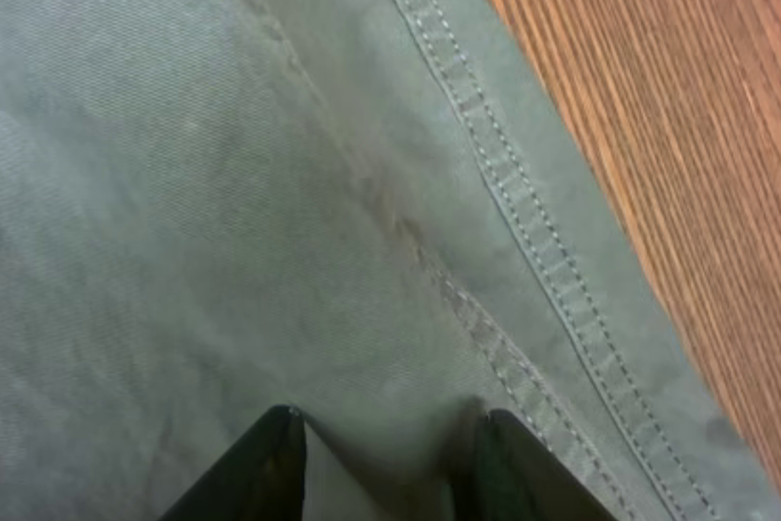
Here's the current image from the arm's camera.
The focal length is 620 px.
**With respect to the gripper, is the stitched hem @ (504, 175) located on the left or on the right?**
right

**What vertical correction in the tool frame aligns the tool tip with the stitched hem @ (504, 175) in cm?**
1.7 up

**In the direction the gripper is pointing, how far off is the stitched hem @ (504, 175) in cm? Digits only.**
7.0

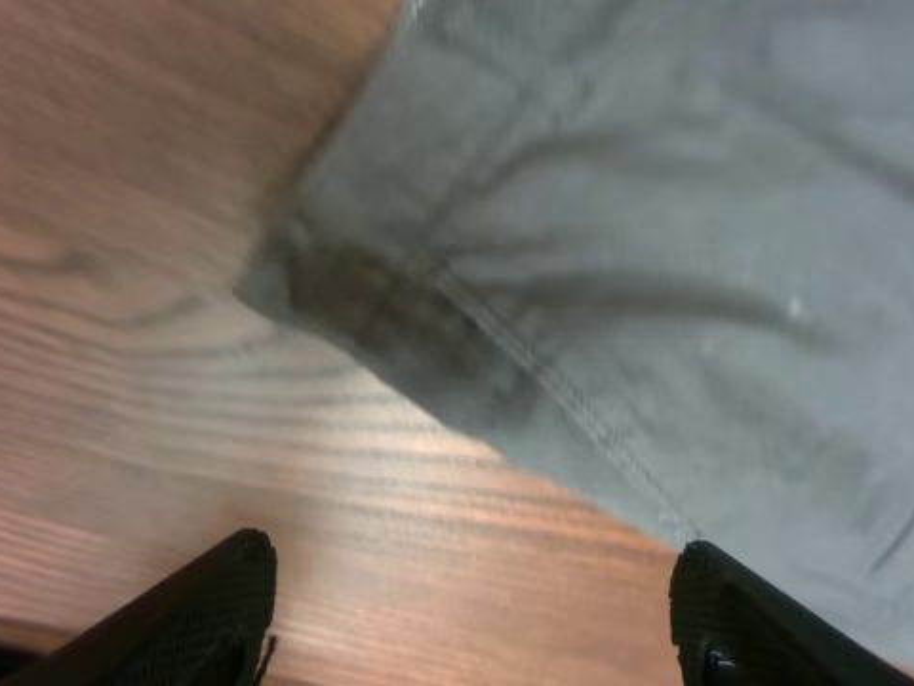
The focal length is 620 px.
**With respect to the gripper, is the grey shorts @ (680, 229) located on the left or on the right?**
right

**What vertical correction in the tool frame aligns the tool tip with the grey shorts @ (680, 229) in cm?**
1.6 up

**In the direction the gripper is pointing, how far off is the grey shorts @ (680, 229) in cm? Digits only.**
13.1

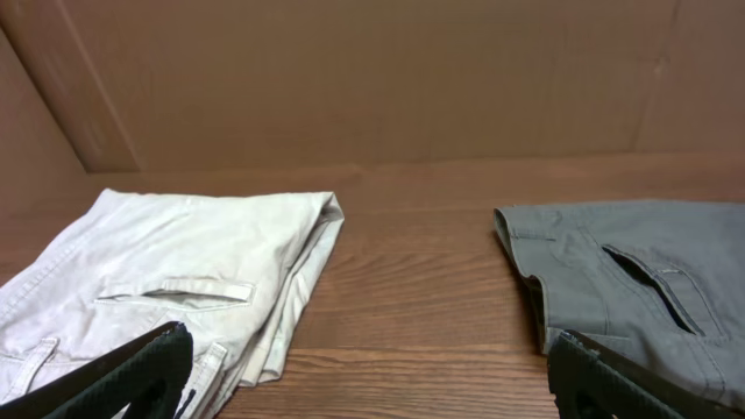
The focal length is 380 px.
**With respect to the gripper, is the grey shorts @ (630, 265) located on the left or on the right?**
right

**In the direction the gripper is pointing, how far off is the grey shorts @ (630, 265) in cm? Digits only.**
19.3

